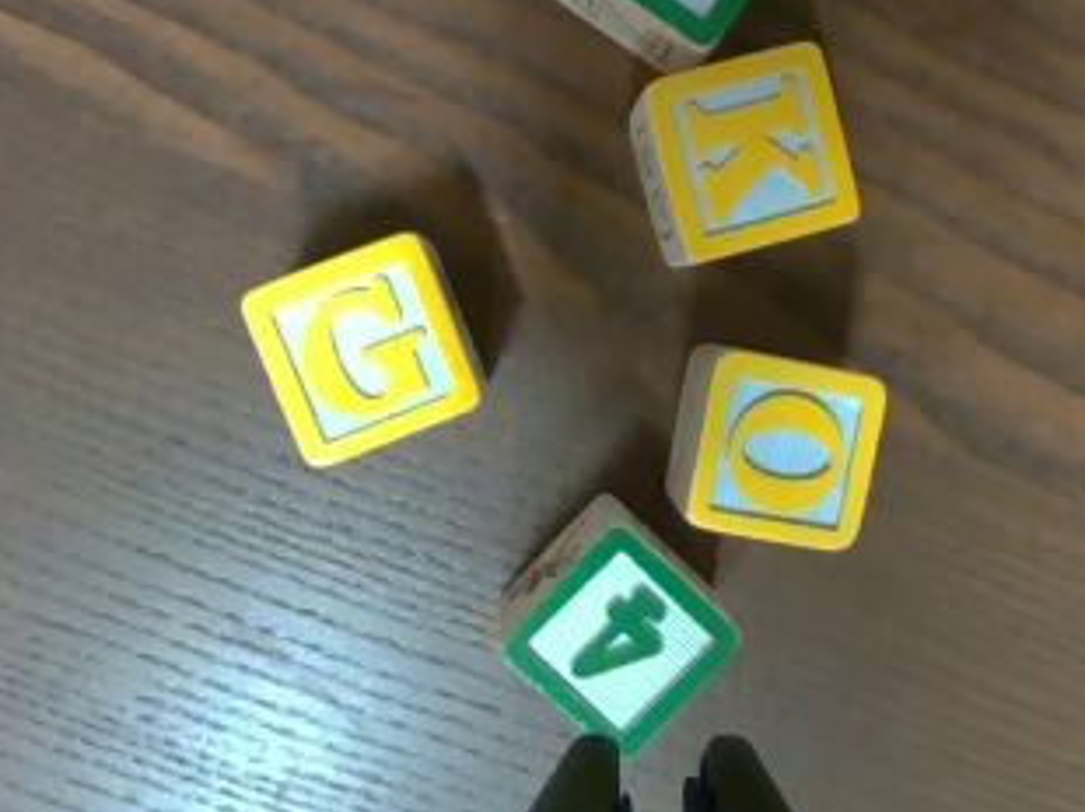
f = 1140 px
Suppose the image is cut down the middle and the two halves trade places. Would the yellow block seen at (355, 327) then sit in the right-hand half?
yes
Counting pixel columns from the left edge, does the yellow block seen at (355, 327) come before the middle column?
yes
